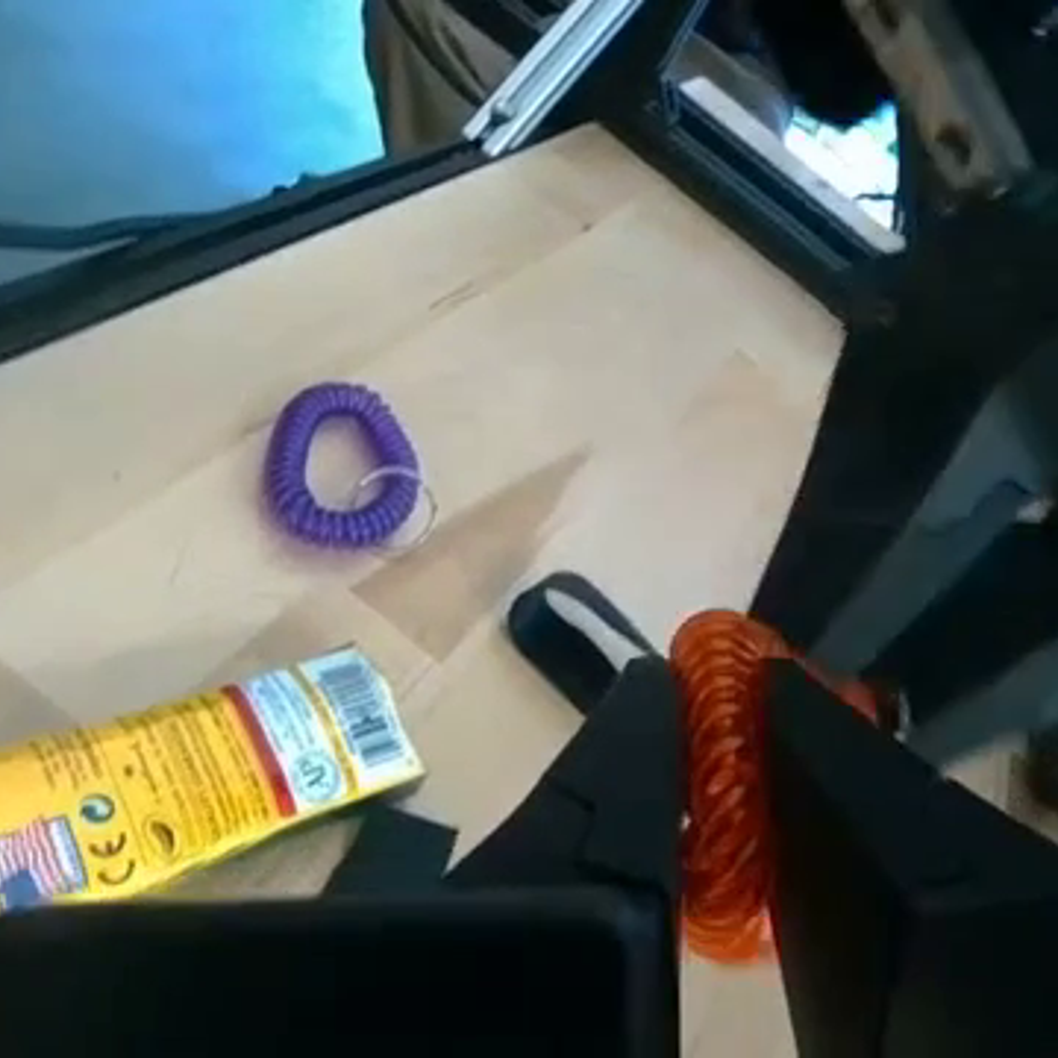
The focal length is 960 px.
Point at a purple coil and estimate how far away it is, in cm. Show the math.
Position in the image: (333, 527)
Opposite edges: (265, 465), (418, 465)
Size in pixels = 418 - 265 = 153 px
True size: about 4.3 cm
Depth = focal length * true size / size in pixels = 960 * 4.3 / 153 = 27.0 cm
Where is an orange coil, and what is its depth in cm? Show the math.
Position in the image: (724, 645)
Opposite edges: (731, 612), (731, 962)
Size in pixels = 962 - 612 = 350 px
True size: about 3.7 cm
Depth = focal length * true size / size in pixels = 960 * 3.7 / 350 = 10.1 cm
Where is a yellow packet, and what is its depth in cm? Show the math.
Position in the image: (66, 818)
Opposite edges: (118, 719), (162, 884)
Size in pixels = sqrt((162 - 118)^2 + (884 - 719)^2) = 171 px
True size: about 3.2 cm
Depth = focal length * true size / size in pixels = 960 * 3.2 / 171 = 18.0 cm
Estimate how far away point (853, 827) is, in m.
0.067
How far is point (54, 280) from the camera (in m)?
0.259
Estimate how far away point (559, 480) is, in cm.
32.1
